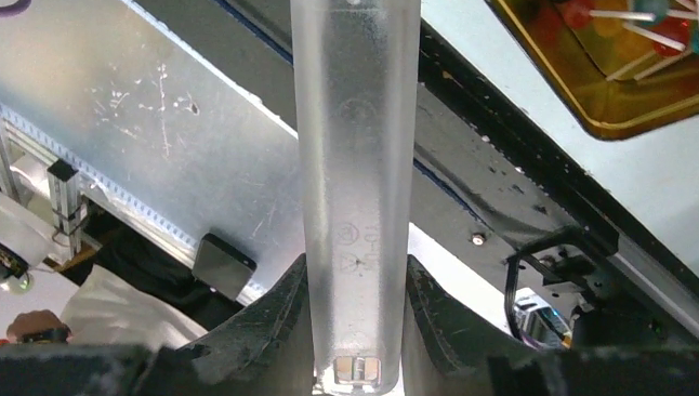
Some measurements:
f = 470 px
Seen from the camera, which is farther off, the frosted plastic scoop at (356, 160) or the surface at (123, 74)?
Options: the frosted plastic scoop at (356, 160) | the surface at (123, 74)
the surface at (123, 74)

Length of the straight line joining the frosted plastic scoop at (356, 160) and the surface at (136, 90)?
Options: 27 cm | 41 cm
41 cm

I want to know how far the surface at (614, 268) is from the camera.
Options: 34 cm | 18 cm | 65 cm
34 cm

Report the point-to-point distance between the surface at (556, 91) and the surface at (614, 268).
Options: 43 cm | 20 cm | 9 cm | 4 cm
20 cm

What's the distance to the surface at (136, 90) from the camera position?
Options: 64 cm | 45 cm
45 cm

